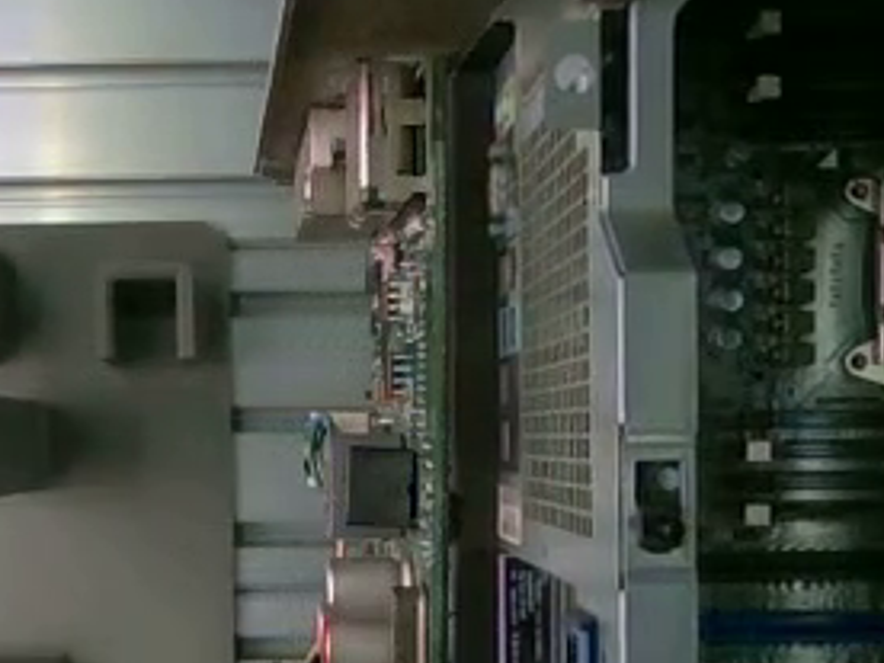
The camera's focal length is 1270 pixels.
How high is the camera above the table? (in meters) about 0.437 metres
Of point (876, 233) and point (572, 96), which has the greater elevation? point (572, 96)
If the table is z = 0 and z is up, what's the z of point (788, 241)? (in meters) about 0.016 metres
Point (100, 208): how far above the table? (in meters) about 0.000 metres
